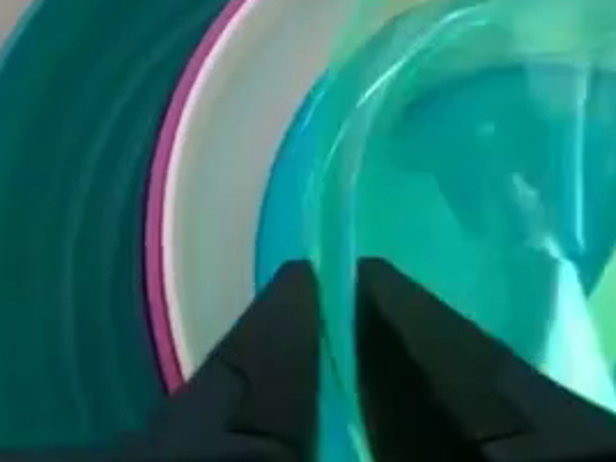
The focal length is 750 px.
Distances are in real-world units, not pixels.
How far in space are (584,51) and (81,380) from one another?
136 mm

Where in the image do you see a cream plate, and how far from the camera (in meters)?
(219, 228), 0.154 meters

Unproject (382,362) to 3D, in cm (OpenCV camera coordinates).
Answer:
(0.8, 1.4, 8.4)

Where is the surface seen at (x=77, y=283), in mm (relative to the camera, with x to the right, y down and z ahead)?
(-50, 11, 157)

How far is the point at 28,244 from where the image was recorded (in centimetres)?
15.4

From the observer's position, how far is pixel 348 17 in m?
0.171

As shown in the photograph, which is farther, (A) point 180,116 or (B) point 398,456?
(A) point 180,116

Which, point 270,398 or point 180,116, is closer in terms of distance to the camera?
point 270,398

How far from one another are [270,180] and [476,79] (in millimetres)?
55

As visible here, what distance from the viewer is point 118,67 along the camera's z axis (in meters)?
0.173

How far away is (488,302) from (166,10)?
10.2 centimetres

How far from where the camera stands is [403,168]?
0.168 meters

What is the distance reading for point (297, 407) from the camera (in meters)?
0.066

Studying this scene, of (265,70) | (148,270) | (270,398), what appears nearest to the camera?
(270,398)

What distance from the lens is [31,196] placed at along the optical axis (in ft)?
0.514

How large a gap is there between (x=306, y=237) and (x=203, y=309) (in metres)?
0.026

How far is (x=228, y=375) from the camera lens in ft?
0.230

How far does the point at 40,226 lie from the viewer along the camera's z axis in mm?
157
